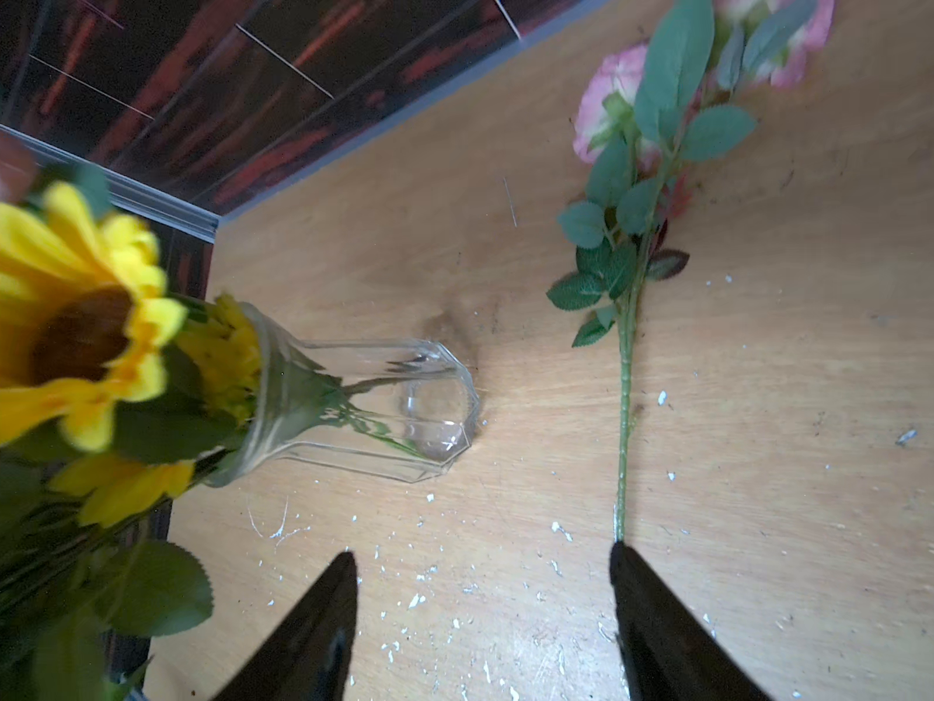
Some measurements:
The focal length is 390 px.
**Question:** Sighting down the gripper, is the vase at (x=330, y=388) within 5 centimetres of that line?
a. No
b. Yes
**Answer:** a. No

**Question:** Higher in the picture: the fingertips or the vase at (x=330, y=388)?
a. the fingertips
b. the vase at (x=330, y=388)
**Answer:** b. the vase at (x=330, y=388)

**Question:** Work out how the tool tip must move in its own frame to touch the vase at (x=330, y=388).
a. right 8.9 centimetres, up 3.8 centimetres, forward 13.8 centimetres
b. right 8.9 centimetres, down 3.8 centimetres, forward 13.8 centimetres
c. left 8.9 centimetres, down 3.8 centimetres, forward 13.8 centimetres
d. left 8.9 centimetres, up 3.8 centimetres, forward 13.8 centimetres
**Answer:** c. left 8.9 centimetres, down 3.8 centimetres, forward 13.8 centimetres

